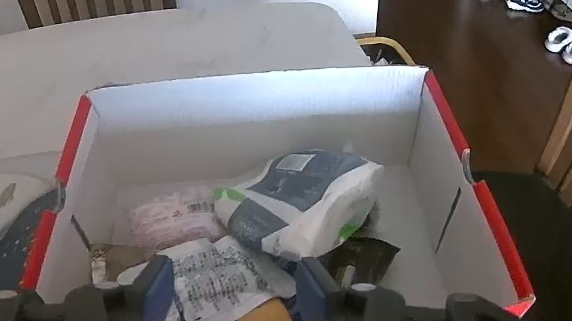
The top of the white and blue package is 8.5 cm above the tabletop.
